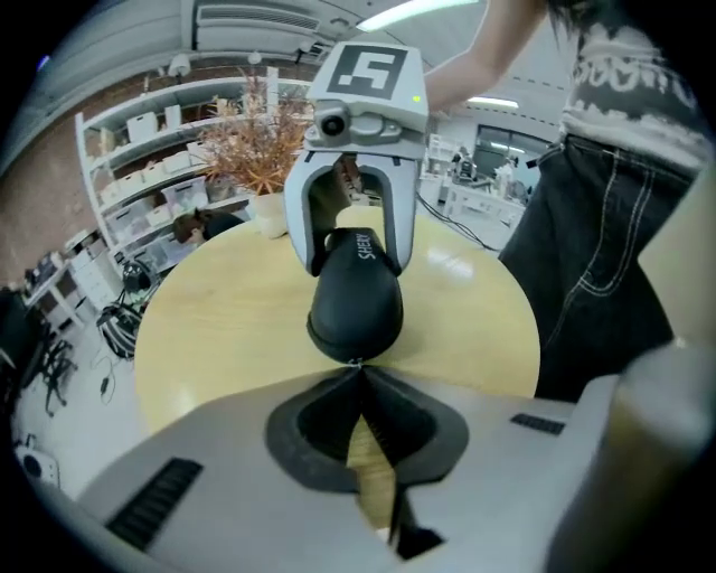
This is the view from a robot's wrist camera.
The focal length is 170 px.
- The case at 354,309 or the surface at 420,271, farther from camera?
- The surface at 420,271
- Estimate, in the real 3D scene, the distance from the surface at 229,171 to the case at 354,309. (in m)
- 0.270 meters
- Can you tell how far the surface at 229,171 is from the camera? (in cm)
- 18.2 centimeters
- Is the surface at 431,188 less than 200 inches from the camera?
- Yes
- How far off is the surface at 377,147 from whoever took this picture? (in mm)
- 113 millimeters
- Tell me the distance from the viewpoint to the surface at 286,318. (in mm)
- 151 millimeters
